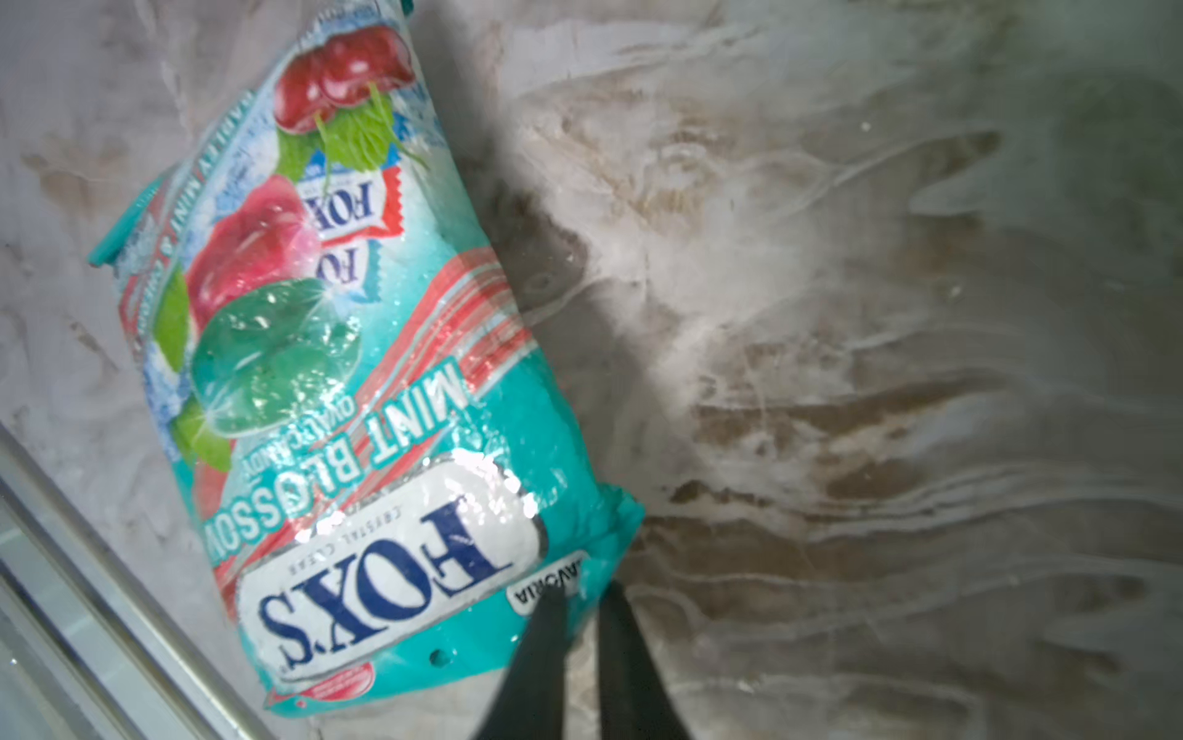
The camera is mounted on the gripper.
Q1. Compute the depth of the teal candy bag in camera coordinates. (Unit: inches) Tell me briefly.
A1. About 3.5 inches.

